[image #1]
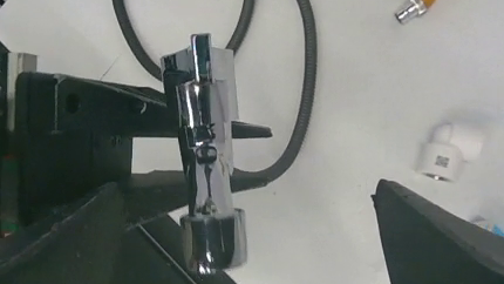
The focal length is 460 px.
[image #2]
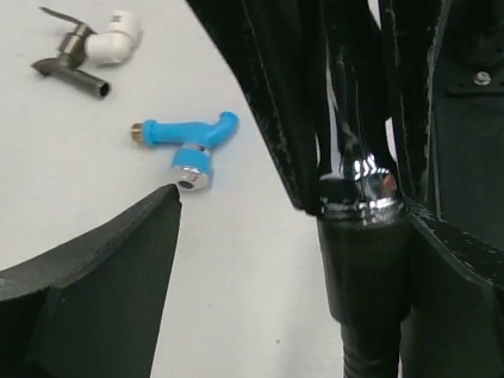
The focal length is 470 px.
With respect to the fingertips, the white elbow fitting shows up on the left side of the frame.
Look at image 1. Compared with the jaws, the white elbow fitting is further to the right in the image.
